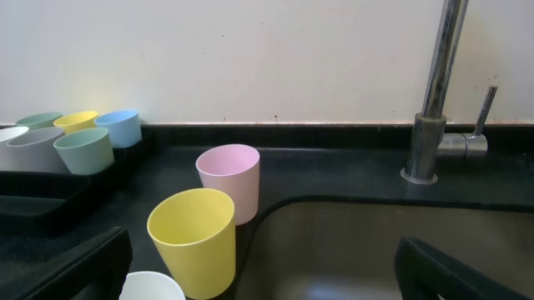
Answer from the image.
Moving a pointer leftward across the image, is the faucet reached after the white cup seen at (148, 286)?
no
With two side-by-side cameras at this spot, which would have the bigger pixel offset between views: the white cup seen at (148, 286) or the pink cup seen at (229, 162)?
the white cup
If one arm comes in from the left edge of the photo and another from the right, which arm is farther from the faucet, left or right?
left
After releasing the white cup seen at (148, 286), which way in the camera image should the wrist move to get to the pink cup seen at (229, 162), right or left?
right
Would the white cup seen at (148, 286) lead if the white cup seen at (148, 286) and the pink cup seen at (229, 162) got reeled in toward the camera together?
yes
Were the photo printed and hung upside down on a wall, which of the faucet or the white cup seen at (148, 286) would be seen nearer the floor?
the faucet
